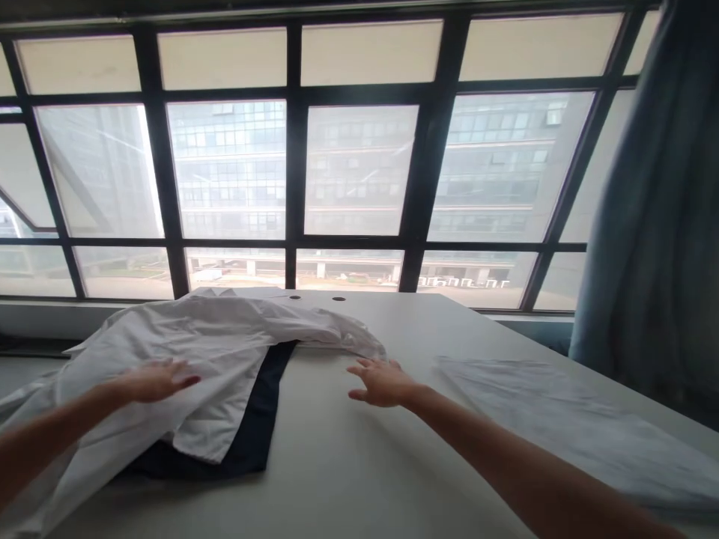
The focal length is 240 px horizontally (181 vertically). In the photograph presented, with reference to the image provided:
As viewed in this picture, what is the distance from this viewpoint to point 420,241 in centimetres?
179.0

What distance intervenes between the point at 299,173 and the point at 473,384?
148.7cm

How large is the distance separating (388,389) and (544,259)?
2.288 metres

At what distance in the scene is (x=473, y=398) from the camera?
0.517 meters

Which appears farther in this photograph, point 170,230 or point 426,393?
point 170,230

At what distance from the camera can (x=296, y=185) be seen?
1.426m

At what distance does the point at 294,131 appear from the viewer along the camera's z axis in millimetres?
1363

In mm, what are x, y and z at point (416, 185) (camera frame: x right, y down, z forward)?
(322, -693, 1659)

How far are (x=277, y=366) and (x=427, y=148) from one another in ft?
5.768

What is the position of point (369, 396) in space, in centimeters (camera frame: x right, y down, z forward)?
(1.3, 26.5, 39.4)

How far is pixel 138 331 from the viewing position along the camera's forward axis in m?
0.461

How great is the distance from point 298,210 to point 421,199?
0.780 meters

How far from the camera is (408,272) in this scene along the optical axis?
1805mm

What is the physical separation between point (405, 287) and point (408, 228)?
54.0 centimetres

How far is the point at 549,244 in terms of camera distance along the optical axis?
2.165 metres

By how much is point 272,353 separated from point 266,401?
0.153 meters

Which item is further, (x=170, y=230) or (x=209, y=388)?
(x=170, y=230)

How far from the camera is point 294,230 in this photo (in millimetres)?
1432

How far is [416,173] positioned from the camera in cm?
164.3

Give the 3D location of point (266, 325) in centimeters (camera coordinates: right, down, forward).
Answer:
(-25.4, 20.6, 61.8)
